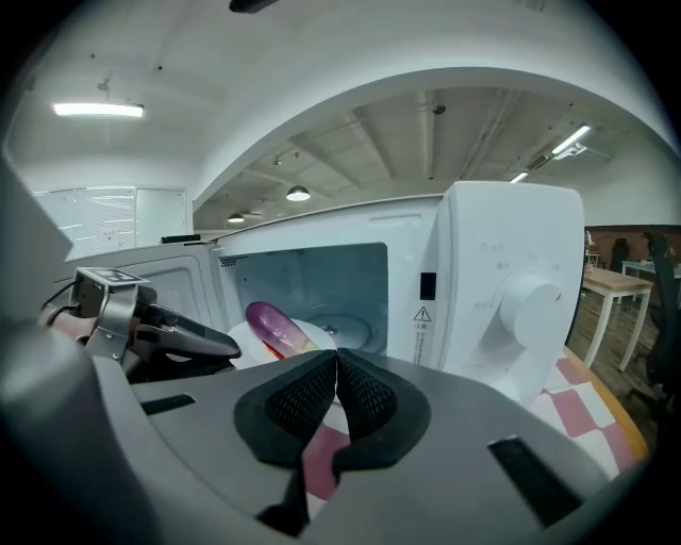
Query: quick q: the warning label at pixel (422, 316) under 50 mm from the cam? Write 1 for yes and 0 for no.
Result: 0
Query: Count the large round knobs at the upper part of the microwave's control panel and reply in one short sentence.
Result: There is one large round knob there.
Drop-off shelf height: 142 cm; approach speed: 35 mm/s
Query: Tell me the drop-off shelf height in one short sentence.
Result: The drop-off shelf height is 142 cm.
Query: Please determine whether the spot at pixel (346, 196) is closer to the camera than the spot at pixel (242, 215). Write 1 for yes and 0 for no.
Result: 0
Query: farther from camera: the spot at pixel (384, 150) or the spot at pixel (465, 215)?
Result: I think the spot at pixel (384, 150).
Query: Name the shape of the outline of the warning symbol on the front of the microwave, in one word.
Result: Triangle
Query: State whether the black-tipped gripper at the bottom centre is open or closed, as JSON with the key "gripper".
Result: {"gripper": "closed"}
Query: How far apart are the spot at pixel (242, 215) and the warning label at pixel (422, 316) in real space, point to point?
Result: Around 5344 mm, point to point.
